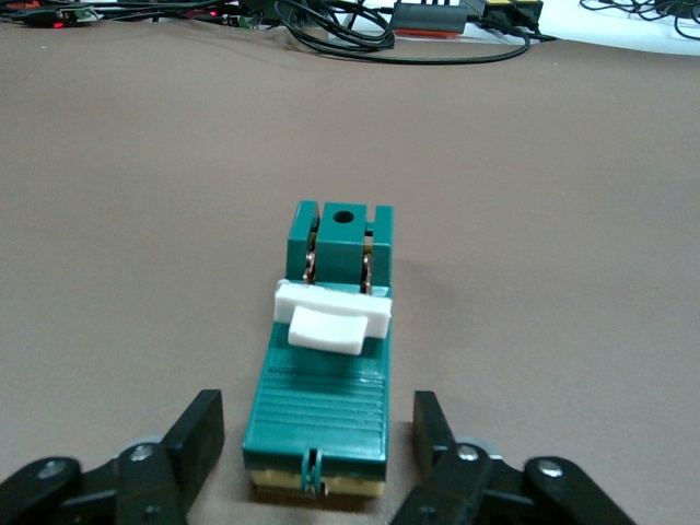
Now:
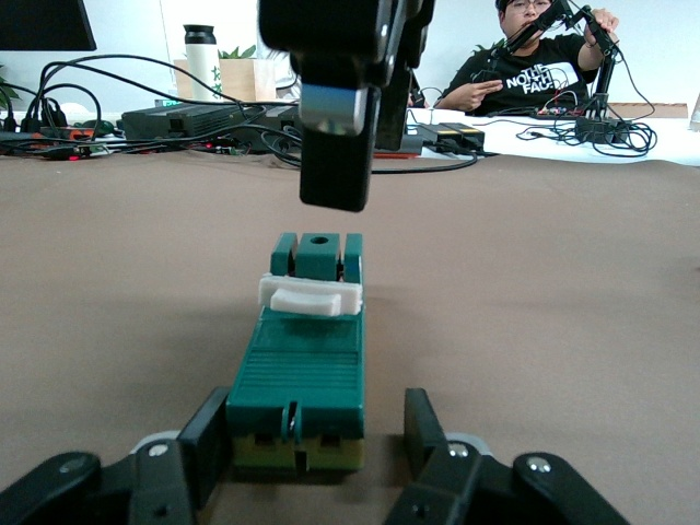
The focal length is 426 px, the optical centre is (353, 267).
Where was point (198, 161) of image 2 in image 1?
[202, 36]
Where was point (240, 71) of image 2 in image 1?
out of view
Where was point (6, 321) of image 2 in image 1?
[8, 273]
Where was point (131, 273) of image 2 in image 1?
[135, 211]
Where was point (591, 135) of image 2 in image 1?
[676, 6]
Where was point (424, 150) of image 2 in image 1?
[468, 26]
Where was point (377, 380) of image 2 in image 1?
[401, 377]
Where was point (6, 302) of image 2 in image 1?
[5, 246]
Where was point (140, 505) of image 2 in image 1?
on the gripper
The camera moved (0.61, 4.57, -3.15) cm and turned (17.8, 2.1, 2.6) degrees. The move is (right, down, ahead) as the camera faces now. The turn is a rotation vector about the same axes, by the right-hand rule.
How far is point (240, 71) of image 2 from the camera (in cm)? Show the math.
In image 1: out of view, so can't triangulate
Estimated depth ≈ 108.1 cm
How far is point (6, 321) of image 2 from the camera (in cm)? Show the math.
In image 1: (8, 273)
Lens distortion: small
With the camera's turn undone = (8, 273) rotated by (-17.8, -2.1, -2.6) degrees = (-38, 431)
Disparity in y = 431 - 321 = 110 px
Pixels from centre = 431 - 267 = 164 px
Depth = (focal length × move down - pixels from centre × move ahead) / disparity = (426 × 4.57 - 164 × (-3.15)) / 110 = (1946.82 - (-516.6)) / 110 = 2463.42 / 110 = 22.4 cm
